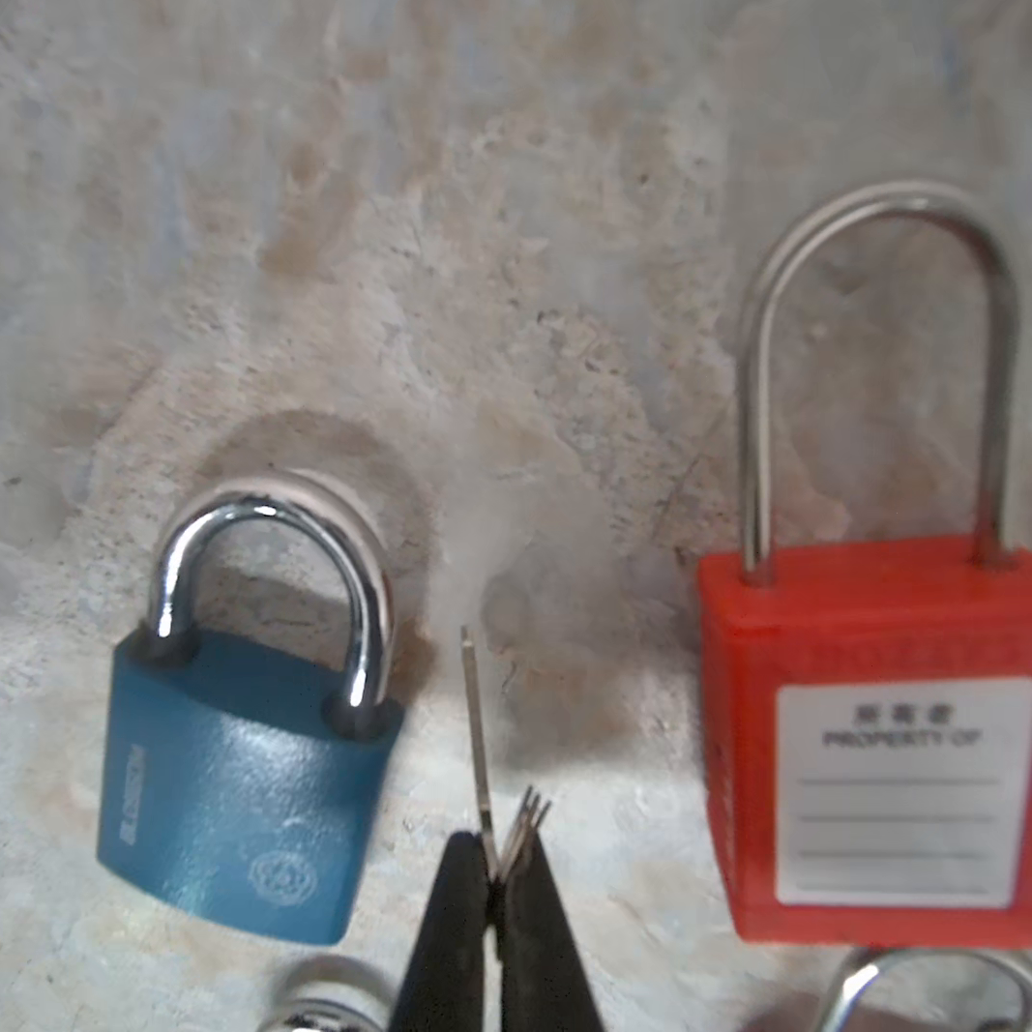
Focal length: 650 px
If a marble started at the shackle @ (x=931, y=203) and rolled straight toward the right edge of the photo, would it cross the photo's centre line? No.
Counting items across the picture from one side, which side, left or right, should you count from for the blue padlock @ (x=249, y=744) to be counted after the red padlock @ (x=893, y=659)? Right.
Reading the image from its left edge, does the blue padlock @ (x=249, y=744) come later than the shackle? No.
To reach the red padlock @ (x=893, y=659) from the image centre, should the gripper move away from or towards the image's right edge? Towards.
